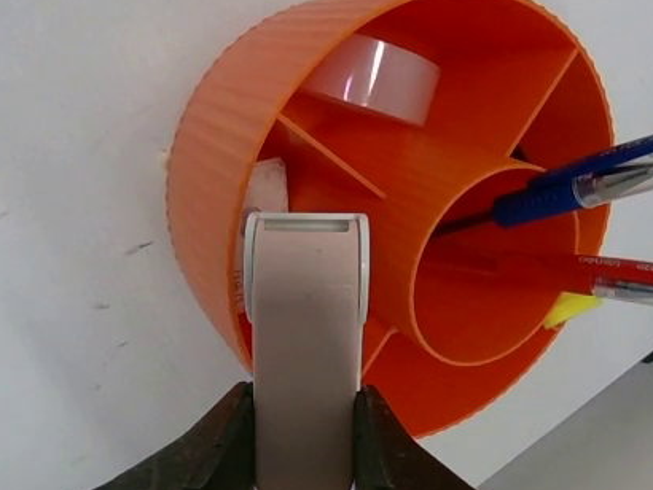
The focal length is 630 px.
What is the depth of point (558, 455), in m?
0.495
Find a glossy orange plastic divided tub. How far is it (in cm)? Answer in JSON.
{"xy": [454, 336], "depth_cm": 20.0}
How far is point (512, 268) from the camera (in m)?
0.200
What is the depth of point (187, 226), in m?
0.204
